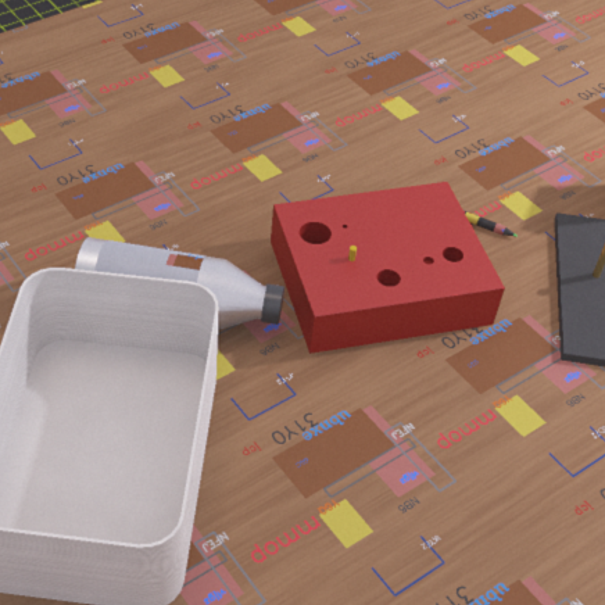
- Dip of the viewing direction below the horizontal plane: 48 deg
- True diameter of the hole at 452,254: 17 millimetres
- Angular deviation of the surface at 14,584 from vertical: 0 deg
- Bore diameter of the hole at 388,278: 19 millimetres
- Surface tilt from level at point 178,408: 0 deg
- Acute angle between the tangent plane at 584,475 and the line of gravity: 90 deg
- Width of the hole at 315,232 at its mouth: 26 millimetres
